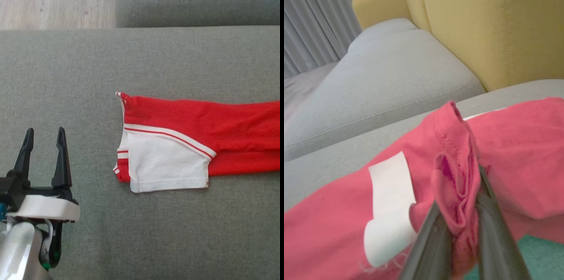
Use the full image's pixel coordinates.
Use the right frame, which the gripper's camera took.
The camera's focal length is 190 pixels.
Looking through the camera, the red garment near column 544, row 167 is about 12.6 centimeters away.
Looking through the camera, pixel column 335, row 158 is about 31.0 centimeters away.
Pixel column 534, row 102 has a depth from the camera of 20.3 centimeters.
Pixel column 497, row 100 is at a depth of 31.8 centimeters.
From the lens, pixel column 300, row 264 is about 11.1 centimeters away.
The 3D distance between pixel column 497, row 100 and the red garment near column 544, row 167 comes to 21.5 centimeters.
Depth-wise, of pixel column 557, row 47 and pixel column 308, row 34, the nearer is pixel column 557, row 47.
